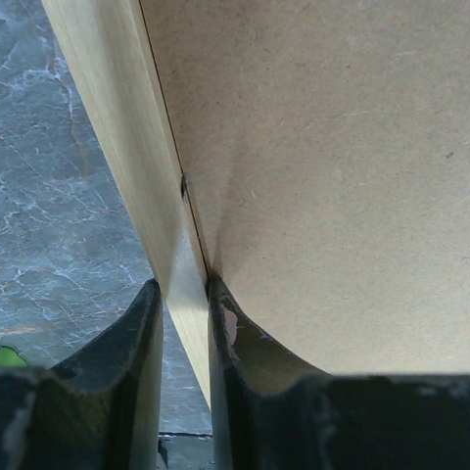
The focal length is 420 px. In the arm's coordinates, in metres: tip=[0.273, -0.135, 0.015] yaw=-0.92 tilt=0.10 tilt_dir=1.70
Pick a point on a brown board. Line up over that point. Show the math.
Brown board: at (384, 121)
Spot straight below the gripper: (185, 289)
Gap right in the picture: about 0.049 m
Gap up in the picture: about 0.066 m
Picture right, in the arm's axes = (cos(yaw), sin(yaw)) = (cos(-0.92), sin(-0.92)) = (0.606, -0.796)
Picture up, in the arm's axes = (-sin(yaw), cos(yaw)) = (0.796, 0.606)
Move = gap right * picture right + gap up * picture up = 0.049 * (0.606, -0.796) + 0.066 * (0.796, 0.606) = (0.082, 0.001) m
New position = tip + move = (0.273, -0.135) + (0.082, 0.001) = (0.355, -0.134) m
Distance to move = sqrt(0.082^2 + 0.001^2) = 0.082 m
Lined up before the move (within 0.02 m)? 0.082 >= 0.02, so no
